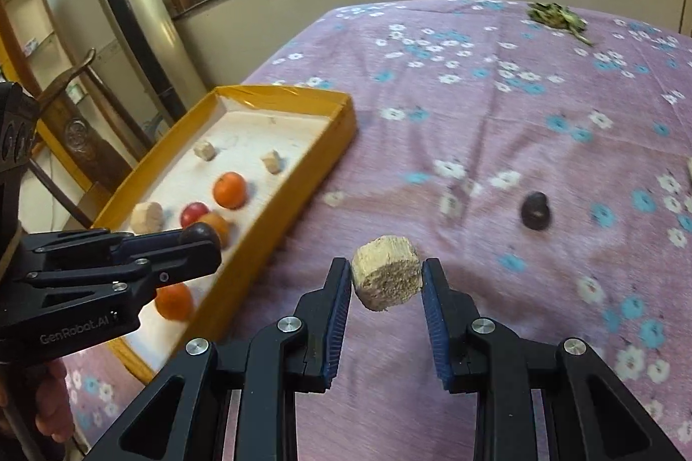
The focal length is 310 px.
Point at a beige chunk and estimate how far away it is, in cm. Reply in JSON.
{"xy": [385, 267], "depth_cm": 11.0}
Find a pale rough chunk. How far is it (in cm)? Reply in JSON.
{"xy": [149, 215], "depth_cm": 25.4}
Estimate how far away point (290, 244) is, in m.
0.237
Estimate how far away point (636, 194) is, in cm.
19.4
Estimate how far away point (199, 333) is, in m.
0.166
